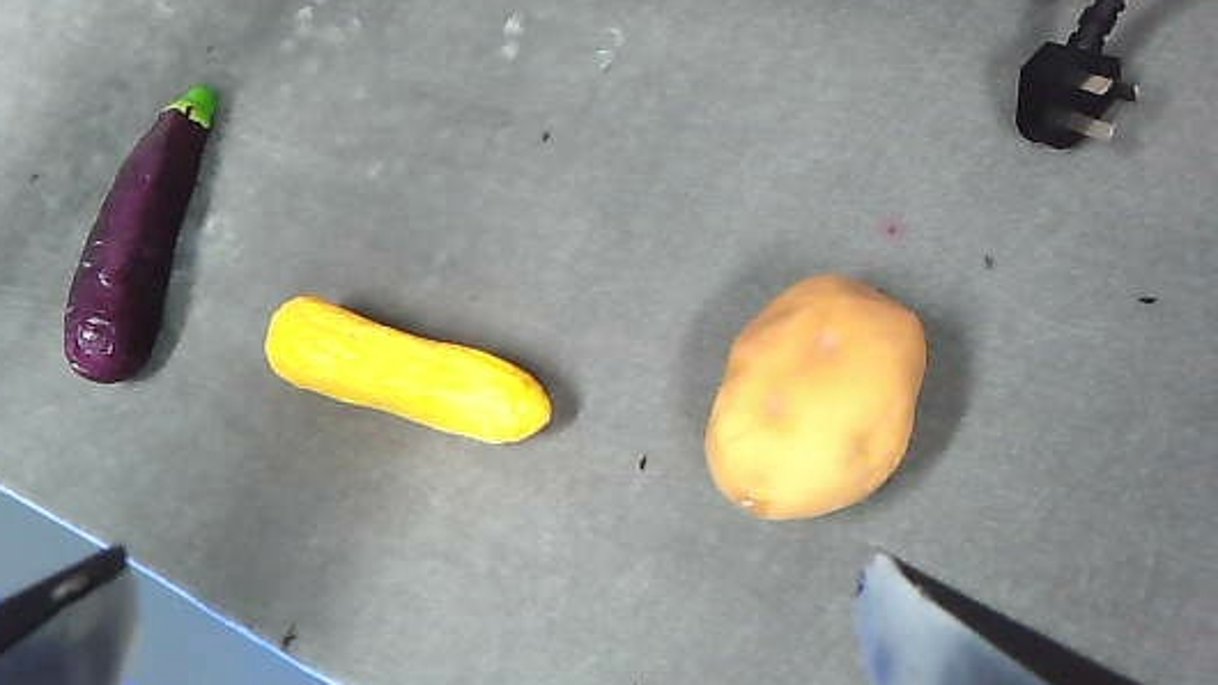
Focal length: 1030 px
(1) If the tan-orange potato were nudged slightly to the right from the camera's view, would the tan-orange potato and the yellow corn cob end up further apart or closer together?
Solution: further apart
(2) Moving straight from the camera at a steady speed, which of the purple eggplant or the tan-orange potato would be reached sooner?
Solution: the tan-orange potato
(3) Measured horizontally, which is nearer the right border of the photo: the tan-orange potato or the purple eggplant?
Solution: the tan-orange potato
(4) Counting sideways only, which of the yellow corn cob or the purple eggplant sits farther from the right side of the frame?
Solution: the purple eggplant
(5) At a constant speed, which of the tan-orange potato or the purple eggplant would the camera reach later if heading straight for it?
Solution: the purple eggplant
